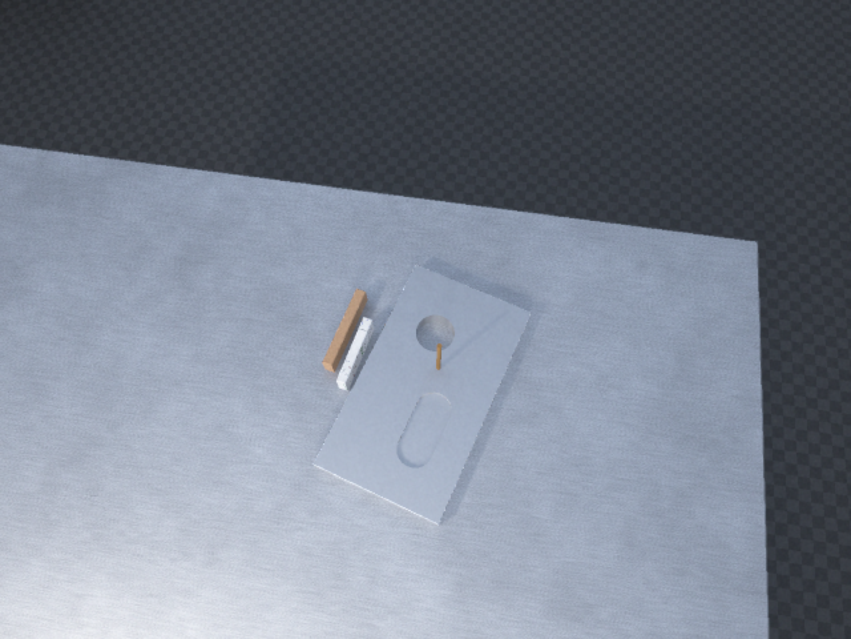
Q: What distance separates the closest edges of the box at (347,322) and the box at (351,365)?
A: 0.9 centimetres.
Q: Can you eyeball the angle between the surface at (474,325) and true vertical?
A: 90 degrees.
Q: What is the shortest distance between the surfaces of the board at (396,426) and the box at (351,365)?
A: 0.6 centimetres.
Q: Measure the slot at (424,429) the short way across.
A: 3.2 centimetres.
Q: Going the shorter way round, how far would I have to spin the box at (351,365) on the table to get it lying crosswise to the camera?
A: 70 degrees.
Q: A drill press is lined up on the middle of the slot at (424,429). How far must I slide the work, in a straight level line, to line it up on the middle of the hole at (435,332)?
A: 8.9 centimetres.
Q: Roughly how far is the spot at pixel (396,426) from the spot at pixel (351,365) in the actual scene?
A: 6.7 centimetres.
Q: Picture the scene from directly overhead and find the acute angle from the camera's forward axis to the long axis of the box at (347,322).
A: 22 degrees.
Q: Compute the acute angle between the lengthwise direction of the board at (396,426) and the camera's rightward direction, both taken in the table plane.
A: 65 degrees.
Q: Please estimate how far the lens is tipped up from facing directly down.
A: 21 degrees.
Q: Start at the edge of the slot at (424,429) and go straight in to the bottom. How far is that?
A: 0.5 centimetres.
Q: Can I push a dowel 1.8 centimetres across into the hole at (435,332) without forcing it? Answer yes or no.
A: Yes.
